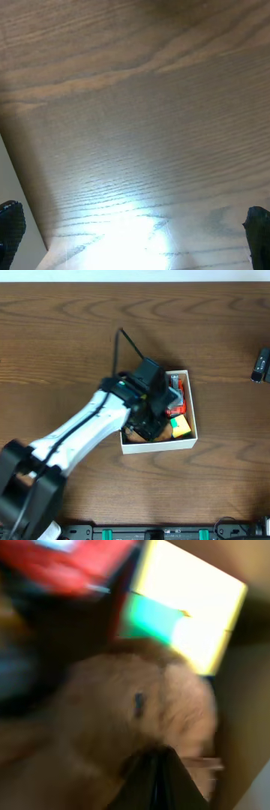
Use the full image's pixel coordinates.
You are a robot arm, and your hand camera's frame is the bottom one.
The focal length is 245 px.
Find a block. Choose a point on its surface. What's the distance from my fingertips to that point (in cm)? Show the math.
Where the fingertips would meet: at (154, 761), depth ≈ 9.5 cm
Block: at (193, 623), depth ≈ 12.0 cm
Forward = object depth − fingertip depth = 12.0 − 9.5 = 2.5 cm
Right of the fingertips ≈ 1.9 cm
Down from the fingertips ≈ -6.0 cm
Total distance = √(forward² + right² + down²) = √(2.5² + 1.9² + (-6.0)²) = 6.8 cm
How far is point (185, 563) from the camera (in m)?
0.114
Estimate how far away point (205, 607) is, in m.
0.121
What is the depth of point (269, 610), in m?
0.137
